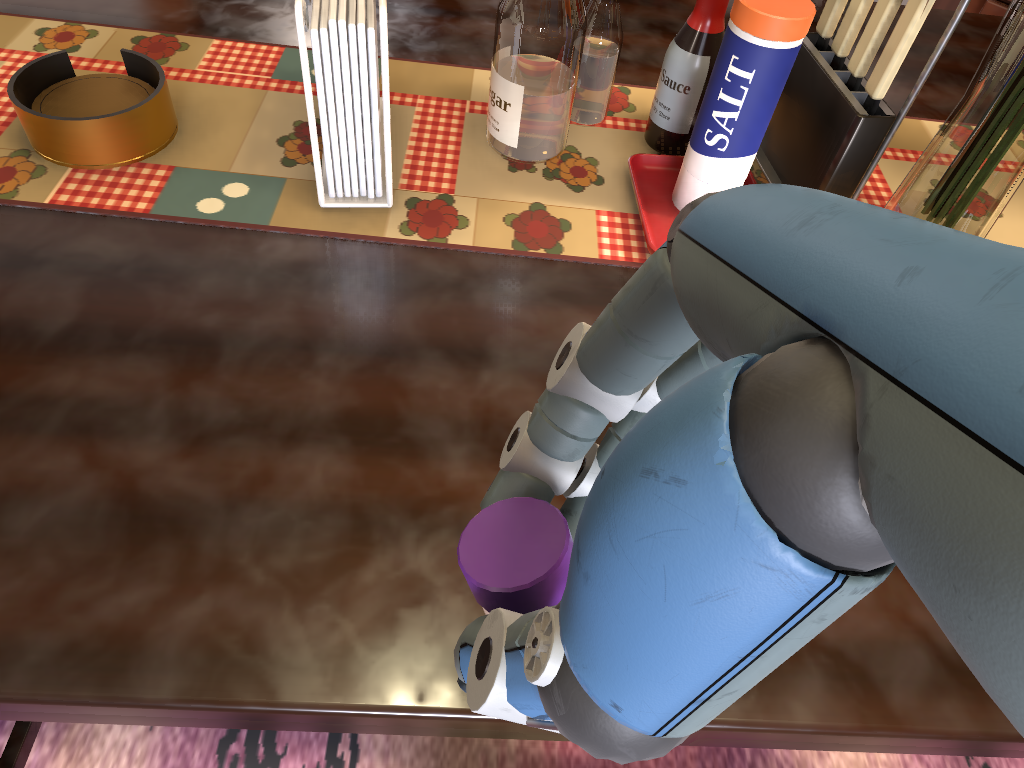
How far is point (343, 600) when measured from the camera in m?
0.370

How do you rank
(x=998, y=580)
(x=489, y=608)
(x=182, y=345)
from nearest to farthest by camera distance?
(x=998, y=580) < (x=489, y=608) < (x=182, y=345)

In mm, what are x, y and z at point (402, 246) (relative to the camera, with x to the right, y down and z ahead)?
(-83, -104, 547)

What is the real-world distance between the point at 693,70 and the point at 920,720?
0.489m

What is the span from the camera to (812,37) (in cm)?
62.4

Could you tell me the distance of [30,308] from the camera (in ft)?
1.547

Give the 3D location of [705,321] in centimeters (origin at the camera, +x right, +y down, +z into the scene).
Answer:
(4.4, -1.4, 16.2)

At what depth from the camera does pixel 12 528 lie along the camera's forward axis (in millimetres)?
377

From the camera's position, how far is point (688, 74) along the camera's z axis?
0.597 metres

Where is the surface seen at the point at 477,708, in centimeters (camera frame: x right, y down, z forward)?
(-1.0, 9.0, 20.0)

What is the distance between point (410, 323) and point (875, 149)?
0.385 meters

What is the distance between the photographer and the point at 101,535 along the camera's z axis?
37.9 centimetres

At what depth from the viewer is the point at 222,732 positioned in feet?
3.293

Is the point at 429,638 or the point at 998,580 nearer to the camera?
the point at 998,580

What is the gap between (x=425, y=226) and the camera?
56.1cm

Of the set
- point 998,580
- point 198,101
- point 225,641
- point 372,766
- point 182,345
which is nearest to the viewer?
point 998,580

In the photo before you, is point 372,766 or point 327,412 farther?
point 372,766

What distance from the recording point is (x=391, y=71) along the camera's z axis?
70.3 cm

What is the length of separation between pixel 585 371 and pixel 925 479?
0.508 feet

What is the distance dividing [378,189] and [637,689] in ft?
1.618

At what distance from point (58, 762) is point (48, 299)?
797mm

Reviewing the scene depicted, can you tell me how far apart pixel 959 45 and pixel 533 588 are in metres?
0.971

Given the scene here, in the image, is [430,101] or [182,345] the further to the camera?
[430,101]
